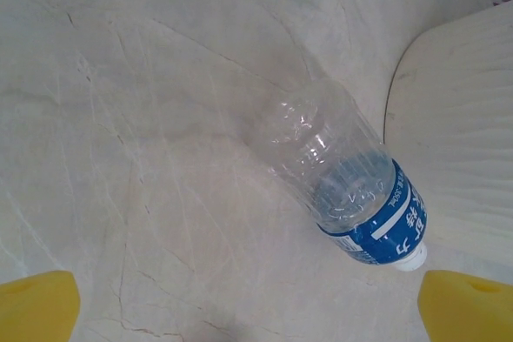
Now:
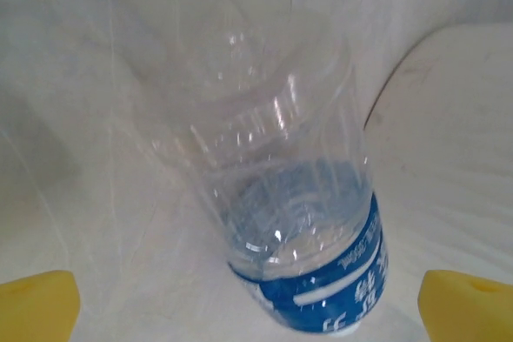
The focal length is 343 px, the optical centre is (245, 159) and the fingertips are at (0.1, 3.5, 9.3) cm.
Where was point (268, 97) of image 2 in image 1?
[315, 133]
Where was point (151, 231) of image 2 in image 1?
[270, 228]
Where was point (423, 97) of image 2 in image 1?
[416, 91]
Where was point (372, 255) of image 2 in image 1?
[408, 195]
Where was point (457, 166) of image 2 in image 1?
[452, 131]
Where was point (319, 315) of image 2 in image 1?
[390, 243]
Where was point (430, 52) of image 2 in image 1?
[414, 58]
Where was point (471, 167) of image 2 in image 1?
[461, 129]
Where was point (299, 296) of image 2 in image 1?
[374, 232]
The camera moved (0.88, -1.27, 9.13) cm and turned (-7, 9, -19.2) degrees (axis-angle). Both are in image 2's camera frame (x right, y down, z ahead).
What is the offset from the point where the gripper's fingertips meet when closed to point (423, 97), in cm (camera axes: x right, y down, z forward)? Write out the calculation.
In image 1: (416, 91)
Lens distortion: small
Without the rotation = (416, 91) rotated by (7, -9, 19.2) degrees = (375, 102)
Disparity in x = 375 - 423 = -48 px
Pixels from centre = 375 - 245 = 130 px
Depth = (focal length * move right - pixels from centre * move ahead) / disparity = (343 * 0.88 - 130 * 9.13) / (-48) = (301.84 - 1186.9) / (-48) = -885.06 / (-48) = 18.4 cm
Right of the camera = (x - centre x) * depth / focal length = (423 - 245) * 18.4 / 343 = 9.5 cm
Down from the camera = (y - centre y) * depth / focal length = (97 - 159) * 18.4 / 343 = -3.3 cm
Offset = (right, down, depth) - fingertips = (9.5, -3.3, 18.4) - (0.1, 3.5, 9.3) = (9.4, -6.8, 9.1) cm
Would the fingertips close on that exact spot? no
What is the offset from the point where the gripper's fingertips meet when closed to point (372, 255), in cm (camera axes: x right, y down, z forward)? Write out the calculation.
In image 1: (408, 195)
Lens distortion: small
Without the rotation = (408, 195) rotated by (7, -9, 19.2) degrees = (333, 192)
Disparity in y = 192 - 255 = -63 px
Pixels from centre = 192 - 159 = 33 px
Depth = (focal length * move down - pixels from centre * move ahead) / disparity = (343 * (-1.27) - 33 * 9.13) / (-63) = (-435.61 - 301.29) / (-63) = -736.9 / (-63) = 11.7 cm
Right of the camera = (x - centre x) * depth / focal length = (372 - 245) * 11.7 / 343 = 4.3 cm
Down from the camera = (y - centre y) * depth / focal length = (255 - 159) * 11.7 / 343 = 3.3 cm
Offset = (right, down, depth) - fingertips = (4.3, 3.3, 11.7) - (0.1, 3.5, 9.3) = (4.2, -0.2, 2.4) cm
Would the fingertips close on that exact spot? no
